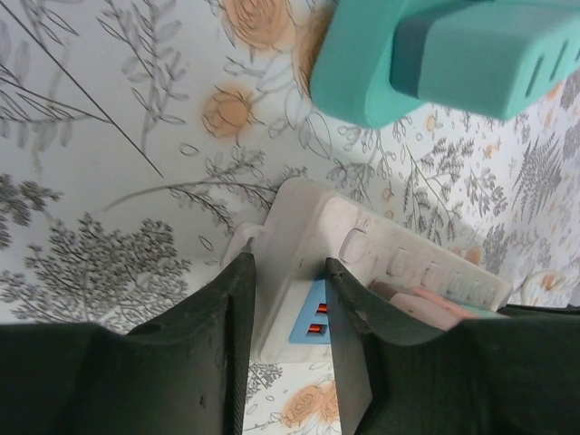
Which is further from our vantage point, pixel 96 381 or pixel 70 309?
pixel 70 309

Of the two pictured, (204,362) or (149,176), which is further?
(149,176)

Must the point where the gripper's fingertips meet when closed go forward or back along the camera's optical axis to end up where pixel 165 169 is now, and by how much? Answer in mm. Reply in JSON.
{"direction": "back", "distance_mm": 23}

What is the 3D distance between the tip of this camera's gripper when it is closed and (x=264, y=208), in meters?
0.03

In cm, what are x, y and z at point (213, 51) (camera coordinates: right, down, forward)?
(-2.6, -5.9, 12.4)

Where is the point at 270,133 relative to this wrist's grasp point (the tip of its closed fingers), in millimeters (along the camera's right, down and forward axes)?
(-8, -54, 0)

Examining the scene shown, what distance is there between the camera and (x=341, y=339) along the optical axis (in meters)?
0.10

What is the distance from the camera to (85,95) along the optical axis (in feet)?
0.34

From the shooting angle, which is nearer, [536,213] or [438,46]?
[438,46]

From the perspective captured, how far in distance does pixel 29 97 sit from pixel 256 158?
0.08m

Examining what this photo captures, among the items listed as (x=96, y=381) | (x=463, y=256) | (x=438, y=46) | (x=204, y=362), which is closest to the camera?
(x=96, y=381)

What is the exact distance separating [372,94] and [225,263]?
9.1 cm

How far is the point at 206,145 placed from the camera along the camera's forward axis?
0.438ft

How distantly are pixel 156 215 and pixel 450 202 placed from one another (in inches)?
8.83

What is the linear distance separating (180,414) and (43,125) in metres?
0.09

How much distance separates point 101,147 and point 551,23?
143 millimetres

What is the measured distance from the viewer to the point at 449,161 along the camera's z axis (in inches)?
9.89

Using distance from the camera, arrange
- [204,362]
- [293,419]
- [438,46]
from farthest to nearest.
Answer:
[293,419] → [438,46] → [204,362]

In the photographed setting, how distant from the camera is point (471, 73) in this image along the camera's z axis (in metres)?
0.11

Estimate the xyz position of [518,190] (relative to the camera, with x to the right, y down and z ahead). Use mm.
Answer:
(236, -28, 357)

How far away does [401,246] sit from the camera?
0.589 ft

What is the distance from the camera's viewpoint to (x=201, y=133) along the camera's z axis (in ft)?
0.43

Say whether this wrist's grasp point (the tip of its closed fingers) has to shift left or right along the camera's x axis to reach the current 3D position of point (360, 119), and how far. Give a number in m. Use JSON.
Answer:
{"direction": "right", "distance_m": 0.028}

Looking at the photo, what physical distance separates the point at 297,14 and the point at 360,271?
11.3cm

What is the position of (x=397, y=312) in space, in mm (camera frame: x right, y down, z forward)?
(27, 23, 86)

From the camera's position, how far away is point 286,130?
0.15 metres

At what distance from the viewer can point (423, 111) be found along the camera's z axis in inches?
8.41
